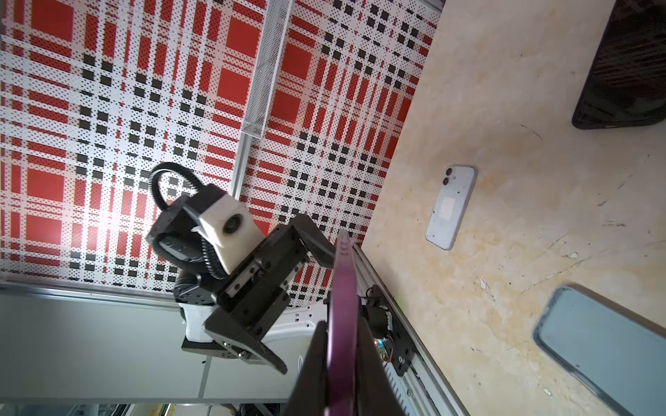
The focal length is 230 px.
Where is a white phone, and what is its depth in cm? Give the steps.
Location: (461, 175)
Opposite edges: (436, 200), (464, 210)
Apparent span = √((464 - 436)² + (210 - 200)²) = 30 px
Real span ≈ 5.9 cm
Depth = focal length × real span / apparent span = 230 × 5.9 / 30 = 45.2 cm
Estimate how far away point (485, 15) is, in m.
0.474
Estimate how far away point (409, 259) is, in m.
0.526
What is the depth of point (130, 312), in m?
0.710
